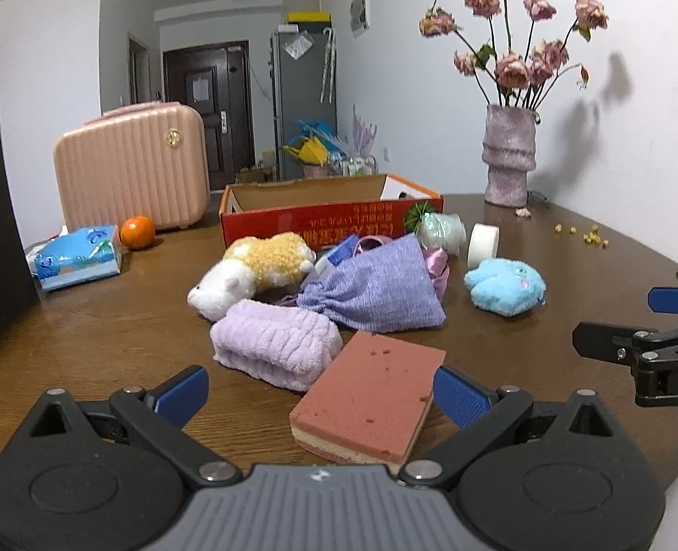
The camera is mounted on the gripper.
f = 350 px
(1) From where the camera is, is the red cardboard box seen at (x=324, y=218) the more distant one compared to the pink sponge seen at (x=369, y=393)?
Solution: Yes.
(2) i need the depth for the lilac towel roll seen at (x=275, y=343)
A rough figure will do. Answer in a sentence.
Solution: In camera coordinates, the lilac towel roll seen at (x=275, y=343) has a depth of 23 cm.
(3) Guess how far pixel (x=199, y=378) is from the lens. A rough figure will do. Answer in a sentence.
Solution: From the look of it, pixel (x=199, y=378) is 13 cm from the camera.
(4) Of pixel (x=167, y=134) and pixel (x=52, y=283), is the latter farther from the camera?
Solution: No.
